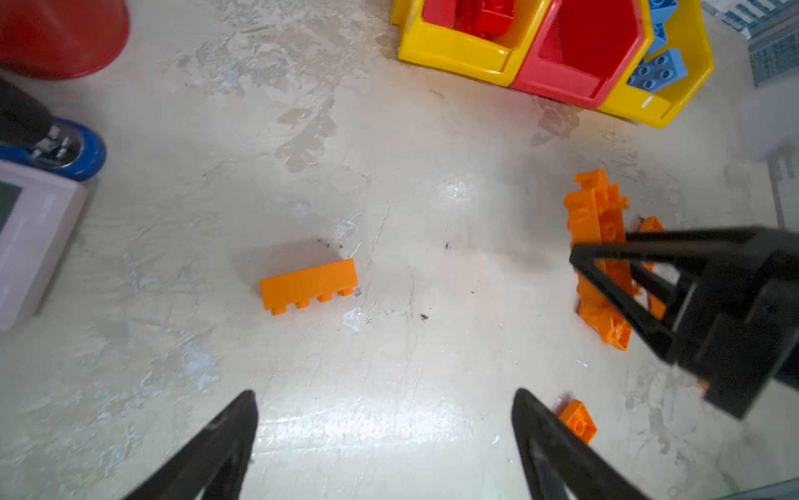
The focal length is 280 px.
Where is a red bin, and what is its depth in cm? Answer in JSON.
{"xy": [62, 38], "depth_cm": 16.5}
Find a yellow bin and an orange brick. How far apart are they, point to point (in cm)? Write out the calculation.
Yellow bin: pixel (439, 47), depth: about 24.1 cm
Orange brick: pixel (320, 282), depth: about 19.0 cm
Gap across the image: about 20.4 cm
Depth gap = 24.1 - 19.0 = 5.1 cm
Straight-line distance = sqrt(gap across the image^2 + depth gap^2) = sqrt(20.4^2 + 5.1^2) = 21.0 cm
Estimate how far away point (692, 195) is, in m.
0.400
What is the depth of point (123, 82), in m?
0.195
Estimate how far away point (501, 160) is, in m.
0.296
